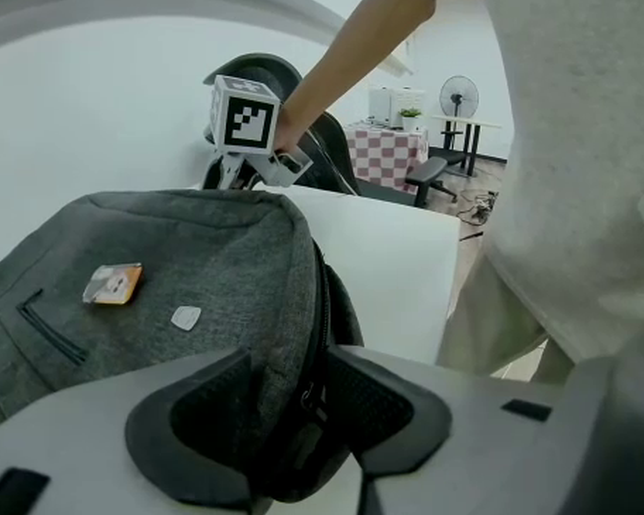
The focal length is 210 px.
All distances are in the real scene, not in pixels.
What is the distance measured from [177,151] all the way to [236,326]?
0.737 meters

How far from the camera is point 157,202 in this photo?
21.0cm

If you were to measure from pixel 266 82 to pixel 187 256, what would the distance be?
17.11 inches

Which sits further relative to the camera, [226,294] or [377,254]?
[377,254]

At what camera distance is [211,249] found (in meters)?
0.183

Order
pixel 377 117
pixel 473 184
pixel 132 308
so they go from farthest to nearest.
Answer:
1. pixel 473 184
2. pixel 377 117
3. pixel 132 308

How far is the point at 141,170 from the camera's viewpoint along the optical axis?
483 millimetres

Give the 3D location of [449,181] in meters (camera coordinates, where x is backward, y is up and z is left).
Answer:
(-2.137, 0.808, -1.424)

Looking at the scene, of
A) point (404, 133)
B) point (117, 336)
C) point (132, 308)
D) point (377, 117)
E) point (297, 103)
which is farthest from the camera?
point (377, 117)

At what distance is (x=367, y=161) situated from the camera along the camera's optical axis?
130.8cm

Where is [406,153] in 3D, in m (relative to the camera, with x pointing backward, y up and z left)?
(-1.157, 0.605, -0.510)

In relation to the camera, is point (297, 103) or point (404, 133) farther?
point (404, 133)

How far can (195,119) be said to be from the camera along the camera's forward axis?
57.7 centimetres

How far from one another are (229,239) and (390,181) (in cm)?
131.7

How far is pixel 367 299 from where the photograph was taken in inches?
7.75

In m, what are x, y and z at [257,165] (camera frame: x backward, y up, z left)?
(-0.237, 0.113, 0.077)

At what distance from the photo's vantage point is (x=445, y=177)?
7.310 ft

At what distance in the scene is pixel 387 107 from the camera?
4.373ft

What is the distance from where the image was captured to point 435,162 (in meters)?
0.753

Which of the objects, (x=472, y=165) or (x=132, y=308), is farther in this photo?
(x=472, y=165)

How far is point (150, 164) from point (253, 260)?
657 mm

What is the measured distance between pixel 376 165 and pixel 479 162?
2.514 m

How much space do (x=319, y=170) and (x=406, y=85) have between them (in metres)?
3.161
